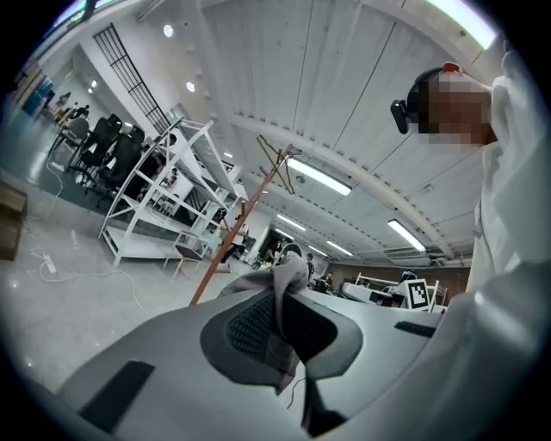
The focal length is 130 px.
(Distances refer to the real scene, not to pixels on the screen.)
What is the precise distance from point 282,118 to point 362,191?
199.1cm

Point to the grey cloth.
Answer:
[287, 280]

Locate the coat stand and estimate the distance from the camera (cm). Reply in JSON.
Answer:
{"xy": [229, 239], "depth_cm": 64.2}

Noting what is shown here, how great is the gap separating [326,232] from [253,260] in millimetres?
2985

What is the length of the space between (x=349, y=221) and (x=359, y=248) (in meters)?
1.886

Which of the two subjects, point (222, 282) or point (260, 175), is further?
point (260, 175)

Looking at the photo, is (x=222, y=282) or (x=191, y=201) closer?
(x=222, y=282)

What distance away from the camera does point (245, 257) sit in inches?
185.42

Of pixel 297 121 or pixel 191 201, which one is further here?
pixel 191 201

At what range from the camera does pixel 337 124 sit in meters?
1.461

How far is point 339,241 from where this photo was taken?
16.238 ft

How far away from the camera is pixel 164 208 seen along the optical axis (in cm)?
354.4

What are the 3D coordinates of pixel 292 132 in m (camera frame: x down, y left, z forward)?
(-1.491, -0.268, 1.963)

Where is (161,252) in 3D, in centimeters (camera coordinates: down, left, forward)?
(50.9, 177.7, 160.4)

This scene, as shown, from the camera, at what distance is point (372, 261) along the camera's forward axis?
4482mm

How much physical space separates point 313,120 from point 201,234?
131.83 inches

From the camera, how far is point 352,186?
232.9 cm

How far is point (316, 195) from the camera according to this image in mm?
3304

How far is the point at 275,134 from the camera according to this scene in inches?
77.51
